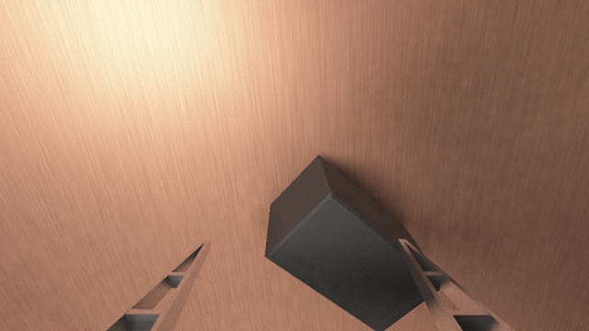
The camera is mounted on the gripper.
Point x=474, y=151 - up or down from the gripper's centerline in the wrist image? Tell me briefly. Answer: Looks like up.
What's the lateral misalignment of the block at x=342, y=246 relative to the jaws? Tell me briefly. Answer: 2.1 centimeters to the right or so.
how far up or down should you move the gripper, in its own frame, to line up on the block at x=342, y=246? Tell me briefly. Answer: 0.2 centimeters down.
